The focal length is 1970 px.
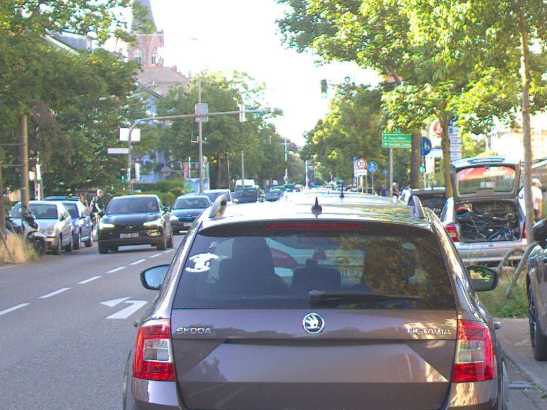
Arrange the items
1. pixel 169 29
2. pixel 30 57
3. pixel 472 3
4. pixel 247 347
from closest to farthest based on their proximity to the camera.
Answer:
1. pixel 247 347
2. pixel 472 3
3. pixel 30 57
4. pixel 169 29

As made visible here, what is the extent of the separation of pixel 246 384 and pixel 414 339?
716mm

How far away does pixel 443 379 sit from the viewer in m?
8.09

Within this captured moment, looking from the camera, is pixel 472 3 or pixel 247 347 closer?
pixel 247 347

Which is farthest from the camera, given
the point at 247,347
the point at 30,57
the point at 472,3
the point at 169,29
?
the point at 169,29

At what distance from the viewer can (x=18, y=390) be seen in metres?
14.9

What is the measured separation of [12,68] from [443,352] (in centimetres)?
3674

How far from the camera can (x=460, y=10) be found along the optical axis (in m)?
24.5

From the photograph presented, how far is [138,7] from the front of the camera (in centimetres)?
4546

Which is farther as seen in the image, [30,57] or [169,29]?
[169,29]

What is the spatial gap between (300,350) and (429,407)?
645 millimetres

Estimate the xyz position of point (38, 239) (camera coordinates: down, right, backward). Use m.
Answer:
(0.85, -5.90, -49.52)

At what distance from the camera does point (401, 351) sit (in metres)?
8.08

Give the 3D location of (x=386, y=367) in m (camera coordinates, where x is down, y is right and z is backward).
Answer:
(0.66, 0.47, -8.07)

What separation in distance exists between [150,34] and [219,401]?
4240 cm

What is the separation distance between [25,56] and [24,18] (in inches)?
41.8

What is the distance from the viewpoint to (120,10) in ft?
158

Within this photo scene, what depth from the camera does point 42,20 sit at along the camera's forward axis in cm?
4568

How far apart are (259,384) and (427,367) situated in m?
0.70

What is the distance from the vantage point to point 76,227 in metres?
54.0

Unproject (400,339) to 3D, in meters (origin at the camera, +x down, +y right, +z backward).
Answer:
(0.55, 0.52, -8.05)

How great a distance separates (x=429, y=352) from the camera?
8.08 metres
